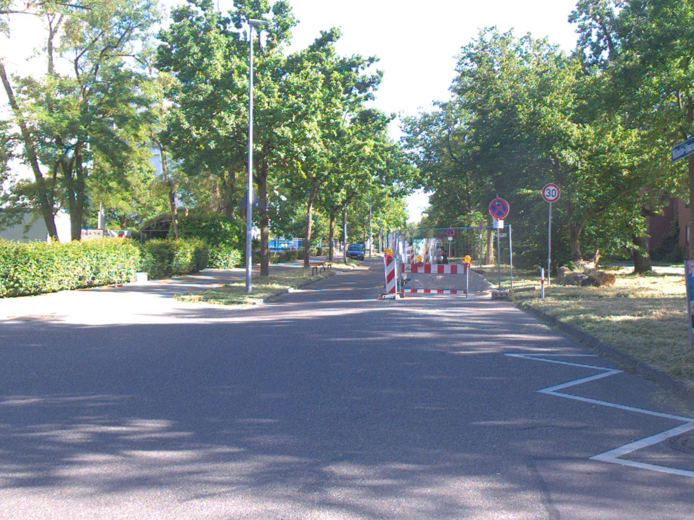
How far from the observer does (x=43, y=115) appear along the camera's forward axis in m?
32.9

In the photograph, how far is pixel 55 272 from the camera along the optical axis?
80.4ft

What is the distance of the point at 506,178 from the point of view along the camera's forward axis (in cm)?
3301

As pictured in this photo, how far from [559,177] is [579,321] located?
57.2 ft

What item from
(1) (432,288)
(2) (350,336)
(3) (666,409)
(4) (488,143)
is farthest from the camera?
(4) (488,143)

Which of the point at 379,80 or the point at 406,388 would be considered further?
the point at 379,80

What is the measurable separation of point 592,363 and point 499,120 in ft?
82.0

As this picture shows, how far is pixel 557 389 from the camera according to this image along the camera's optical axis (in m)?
8.59

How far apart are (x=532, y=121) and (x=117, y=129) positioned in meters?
23.0

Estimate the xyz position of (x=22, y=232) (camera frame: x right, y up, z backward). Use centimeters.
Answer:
(-1654, 137, -4180)

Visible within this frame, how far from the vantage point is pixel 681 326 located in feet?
41.2

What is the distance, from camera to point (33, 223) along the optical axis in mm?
40025

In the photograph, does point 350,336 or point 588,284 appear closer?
point 350,336

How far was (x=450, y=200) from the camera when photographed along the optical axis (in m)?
74.7

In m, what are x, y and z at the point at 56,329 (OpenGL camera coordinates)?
(-5.94, -1.36, -16.74)

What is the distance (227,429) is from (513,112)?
27962mm

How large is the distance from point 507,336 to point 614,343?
2578mm

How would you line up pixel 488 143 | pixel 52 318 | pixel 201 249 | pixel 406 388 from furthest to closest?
pixel 201 249, pixel 488 143, pixel 52 318, pixel 406 388

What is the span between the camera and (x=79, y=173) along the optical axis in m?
38.2

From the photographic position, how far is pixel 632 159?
30064 mm

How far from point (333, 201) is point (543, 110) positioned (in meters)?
30.6

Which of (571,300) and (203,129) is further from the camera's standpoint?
(203,129)

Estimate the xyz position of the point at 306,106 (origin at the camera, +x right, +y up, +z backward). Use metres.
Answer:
(-1.54, 5.54, -29.90)
